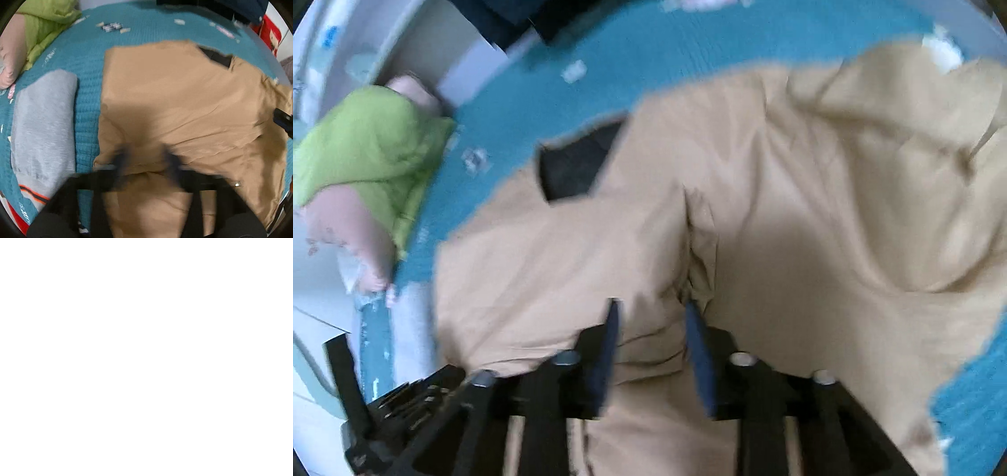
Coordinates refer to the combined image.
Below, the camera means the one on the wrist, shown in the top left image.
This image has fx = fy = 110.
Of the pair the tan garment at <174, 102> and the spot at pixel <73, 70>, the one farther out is the spot at pixel <73, 70>.
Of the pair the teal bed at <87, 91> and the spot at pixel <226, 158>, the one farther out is the teal bed at <87, 91>.
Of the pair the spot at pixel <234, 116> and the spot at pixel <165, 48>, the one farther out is the spot at pixel <165, 48>.
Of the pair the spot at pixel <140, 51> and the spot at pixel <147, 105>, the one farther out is the spot at pixel <140, 51>.
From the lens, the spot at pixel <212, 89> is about 0.164 m away.
